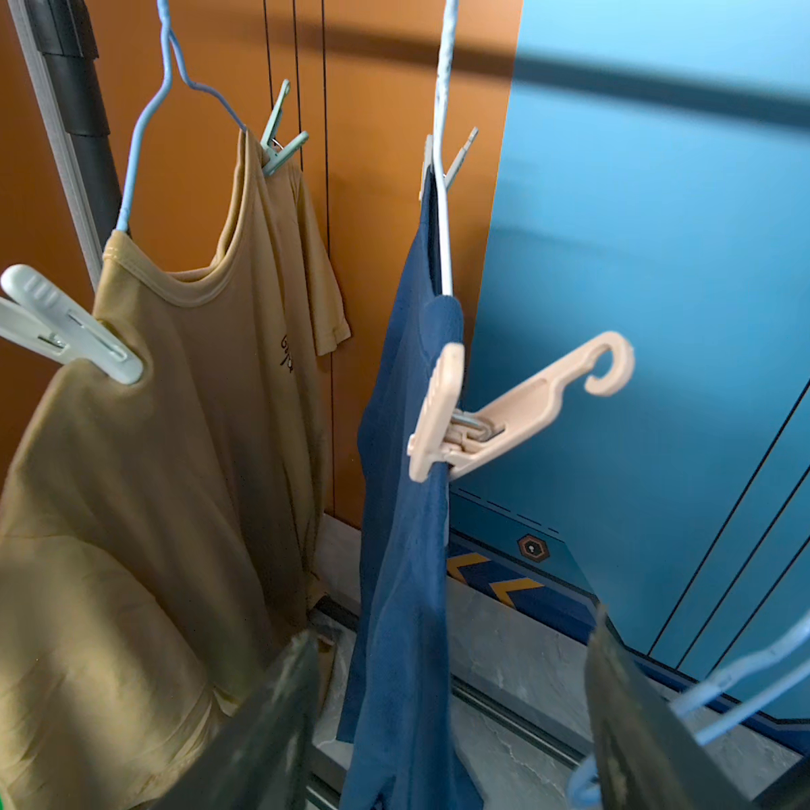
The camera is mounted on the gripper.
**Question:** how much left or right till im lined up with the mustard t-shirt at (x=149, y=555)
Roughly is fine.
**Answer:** 6in left.

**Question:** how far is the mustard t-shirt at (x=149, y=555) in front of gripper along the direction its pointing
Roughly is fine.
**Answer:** 5in.

